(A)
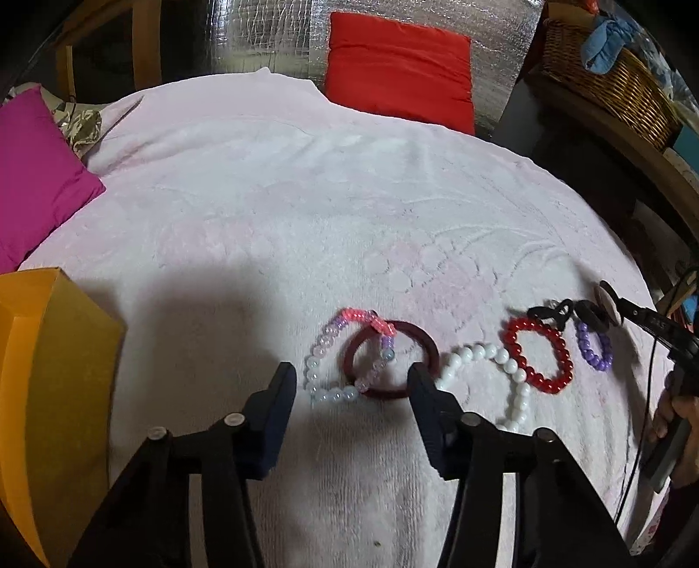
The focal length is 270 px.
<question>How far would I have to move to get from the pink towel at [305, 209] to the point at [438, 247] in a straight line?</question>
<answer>approximately 10.9 centimeters</answer>
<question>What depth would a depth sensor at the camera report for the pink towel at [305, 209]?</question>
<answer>approximately 20.5 centimeters</answer>
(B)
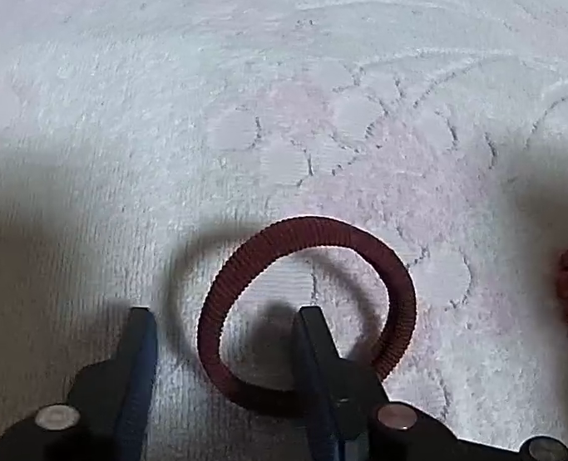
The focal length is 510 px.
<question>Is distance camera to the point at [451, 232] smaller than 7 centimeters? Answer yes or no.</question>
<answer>no</answer>
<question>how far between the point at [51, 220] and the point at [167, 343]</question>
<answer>approximately 4.8 centimeters</answer>
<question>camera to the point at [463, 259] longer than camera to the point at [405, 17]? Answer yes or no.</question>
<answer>no</answer>
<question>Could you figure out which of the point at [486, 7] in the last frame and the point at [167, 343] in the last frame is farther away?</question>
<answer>the point at [486, 7] in the last frame</answer>
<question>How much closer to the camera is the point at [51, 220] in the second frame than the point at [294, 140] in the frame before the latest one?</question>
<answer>17.6 centimeters</answer>
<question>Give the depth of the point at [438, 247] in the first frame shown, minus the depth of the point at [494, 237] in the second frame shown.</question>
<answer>4.1 centimeters</answer>
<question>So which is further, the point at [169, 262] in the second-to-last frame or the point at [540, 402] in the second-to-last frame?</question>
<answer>the point at [169, 262] in the second-to-last frame</answer>
